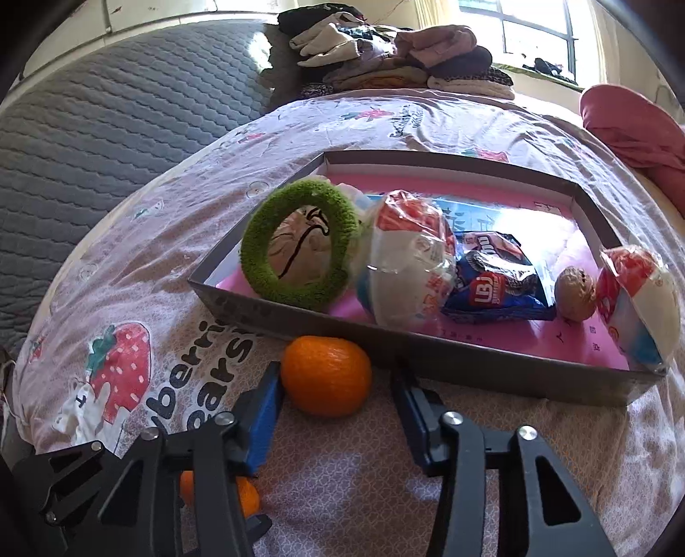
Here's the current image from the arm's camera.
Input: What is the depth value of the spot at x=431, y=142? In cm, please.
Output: Around 32.2 cm.
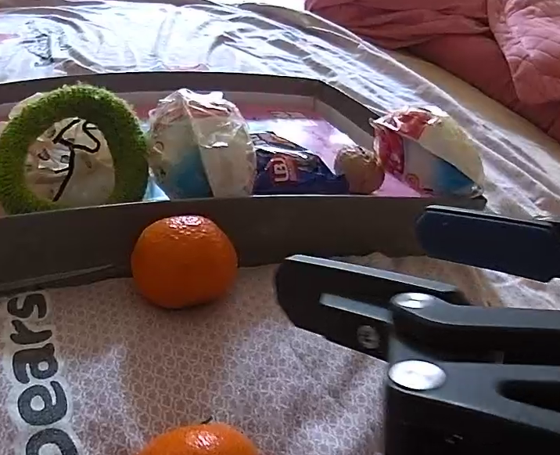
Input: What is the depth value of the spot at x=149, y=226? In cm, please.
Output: Around 18.1 cm.
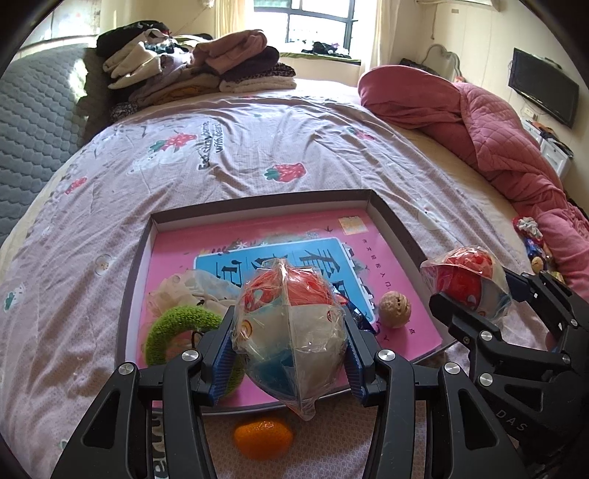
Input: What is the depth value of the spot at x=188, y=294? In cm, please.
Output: Around 16.1 cm.
